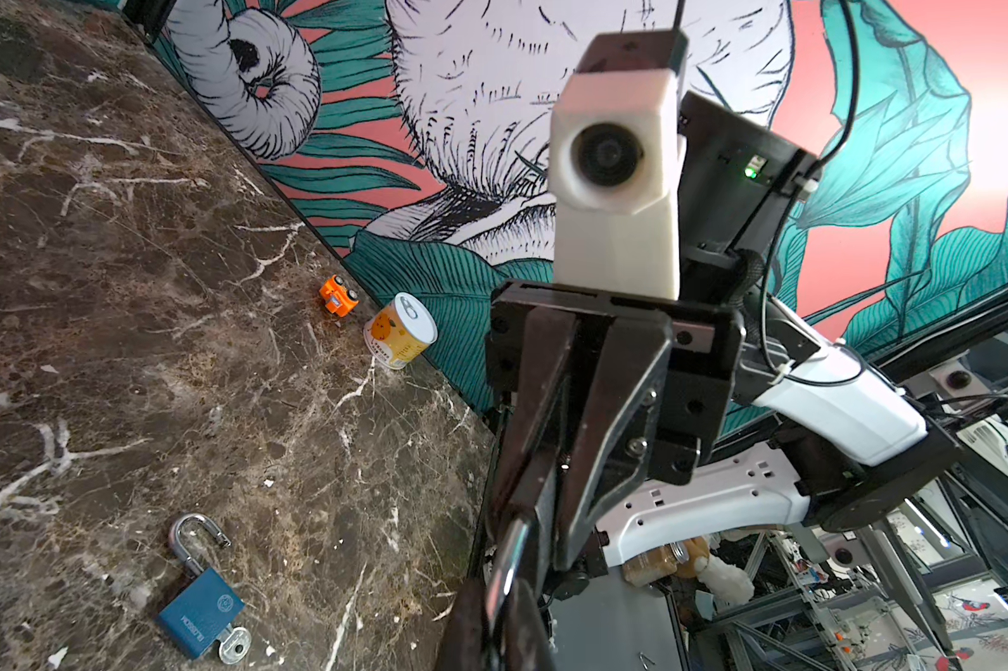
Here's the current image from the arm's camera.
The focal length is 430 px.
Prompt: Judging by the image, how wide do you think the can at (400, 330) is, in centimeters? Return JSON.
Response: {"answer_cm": 9.1}

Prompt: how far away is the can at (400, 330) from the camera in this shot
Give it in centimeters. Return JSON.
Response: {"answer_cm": 53.5}

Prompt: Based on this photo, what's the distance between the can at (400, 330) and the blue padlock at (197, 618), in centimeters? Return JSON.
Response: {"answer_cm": 33.6}

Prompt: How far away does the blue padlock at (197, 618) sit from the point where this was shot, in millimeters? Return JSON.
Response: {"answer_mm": 262}

